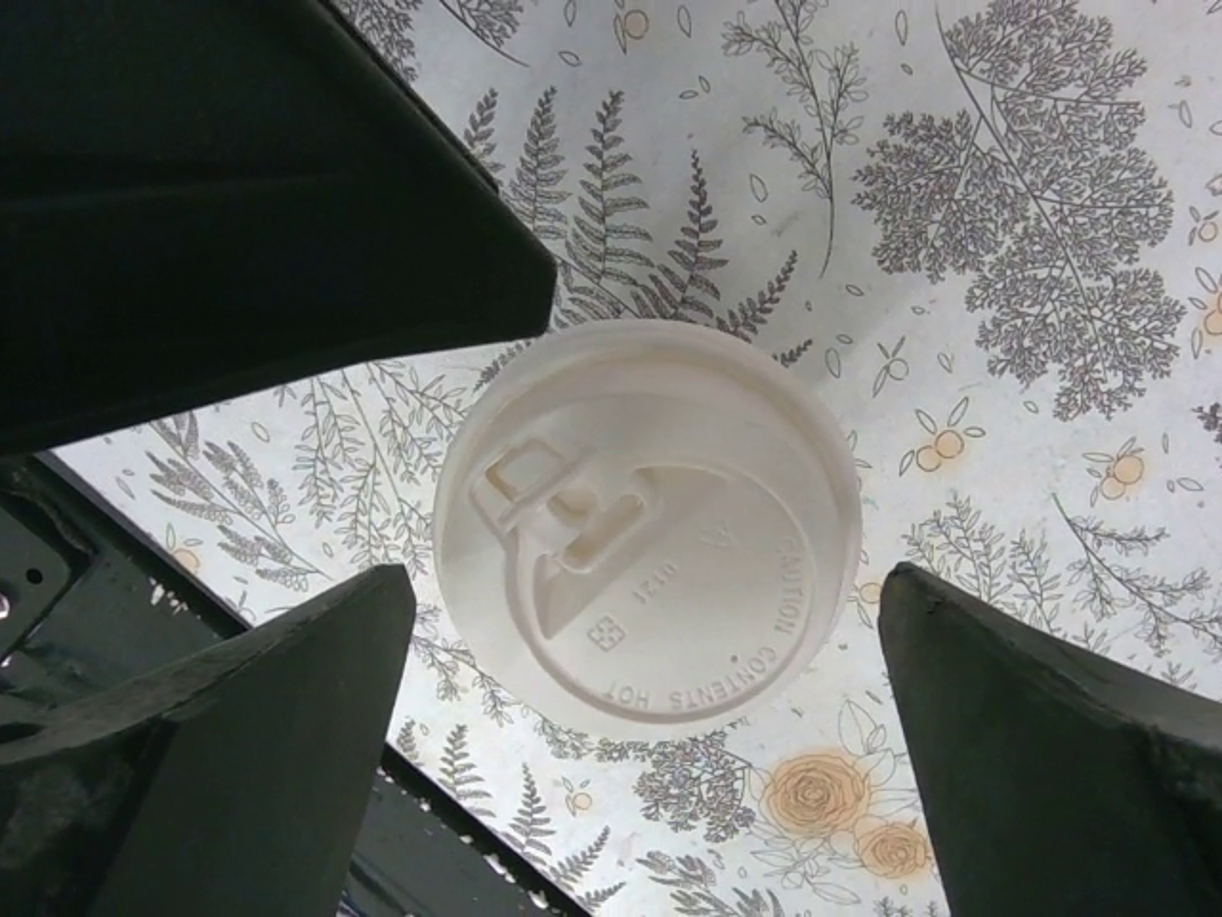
Width-wise, the white lid comes in at 8.3 cm.
The estimated depth of the white lid from the camera is 15.9 cm.
